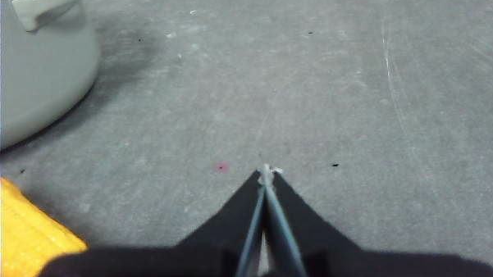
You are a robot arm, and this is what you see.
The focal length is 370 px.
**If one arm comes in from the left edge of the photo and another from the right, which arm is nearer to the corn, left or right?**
left

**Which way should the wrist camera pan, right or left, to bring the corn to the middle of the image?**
left

